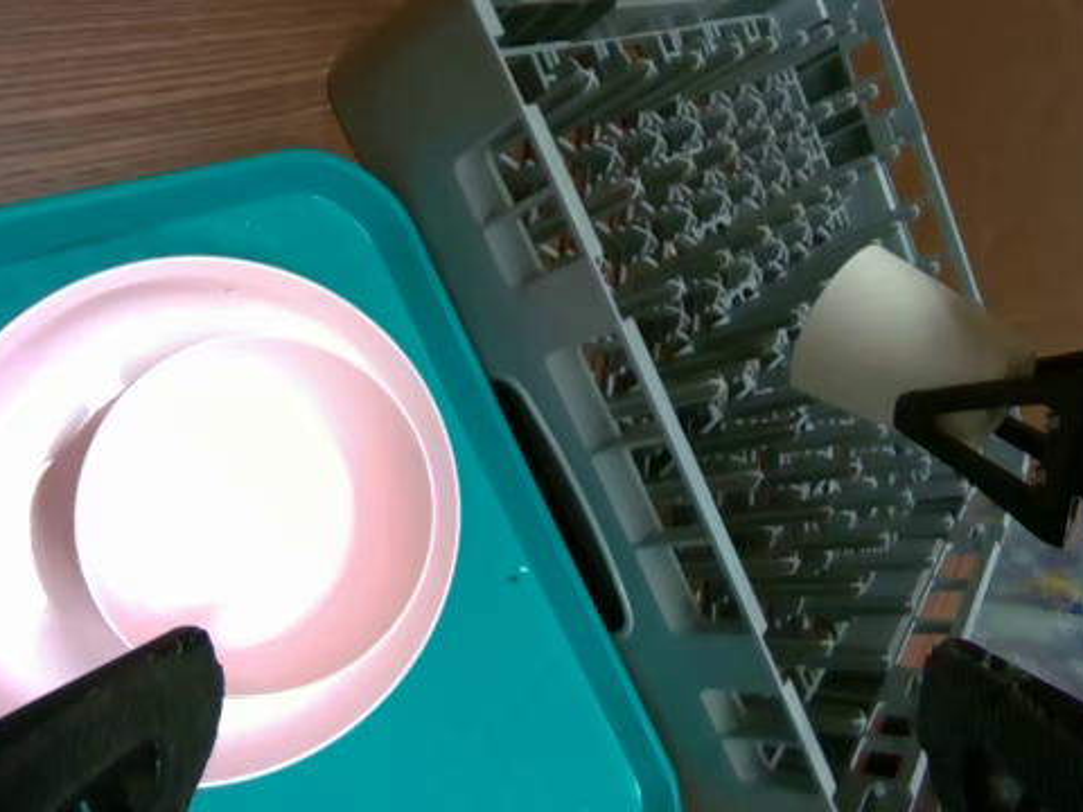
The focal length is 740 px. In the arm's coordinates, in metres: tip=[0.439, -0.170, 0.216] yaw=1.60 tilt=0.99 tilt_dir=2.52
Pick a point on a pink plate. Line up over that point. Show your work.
Pink plate: pixel (258, 517)
Spot straight below the gripper: (135, 626)
Offset right in the image ≈ 0.037 m
Offset up in the image ≈ 0.040 m
Image right, in the arm's axes = (cos(yaw), sin(yaw)) = (cos(1.60), sin(1.60)) = (-0.029, 1.000)
Image up, in the arm's axes = (-sin(yaw), cos(yaw)) = (-1.000, -0.029)
Move = offset right · image right + offset up · image up = 0.037 · (-0.029, 1.000) + 0.040 · (-1.000, -0.029) = (-0.041, 0.036) m
Goal = tip + move = (0.439, -0.170) + (-0.041, 0.036) = (0.398, -0.134) m
Distance to move = √((-0.041)² + 0.036²) = 0.055 m
Lined up before moving (within 0.02 m)? 0.055 ≥ 0.02, so no
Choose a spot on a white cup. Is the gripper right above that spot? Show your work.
White cup: pixel (899, 337)
Spot straight below the gripper: (135, 626)
Offset right in the image ≈ 0.240 m
Offset up in the image ≈ 0.124 m
Image right, in the arm's axes = (cos(yaw), sin(yaw)) = (cos(1.60), sin(1.60)) = (-0.029, 1.000)
Image up, in the arm's axes = (-sin(yaw), cos(yaw)) = (-1.000, -0.029)
Move = offset right · image right + offset up · image up = 0.240 · (-0.029, 1.000) + 0.124 · (-1.000, -0.029) = (-0.131, 0.236) m
Goal = tip + move = (0.439, -0.170) + (-0.131, 0.236) = (0.308, 0.066) m
Distance to move = √((-0.131)² + 0.236²) = 0.270 m
Lined up (within 0.02 m)? 0.270 ≥ 0.02, so no
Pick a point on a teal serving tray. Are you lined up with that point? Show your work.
Teal serving tray: pixel (508, 729)
Spot straight below the gripper: (135, 626)
Offset right in the image ≈ 0.169 m
Offset up in the image ≈ -0.048 m
Image right, in the arm's axes = (cos(yaw), sin(yaw)) = (cos(1.60), sin(1.60)) = (-0.029, 1.000)
Image up, in the arm's axes = (-sin(yaw), cos(yaw)) = (-1.000, -0.029)
Move = offset right · image right + offset up · image up = 0.169 · (-0.029, 1.000) + (-0.048) · (-1.000, -0.029) = (0.043, 0.170) m
Goal = tip + move = (0.439, -0.170) + (0.043, 0.170) = (0.482, 0.000) m
Distance to move = √(0.043² + 0.170²) = 0.175 m
Lined up (within 0.02 m)? 0.175 ≥ 0.02, so no
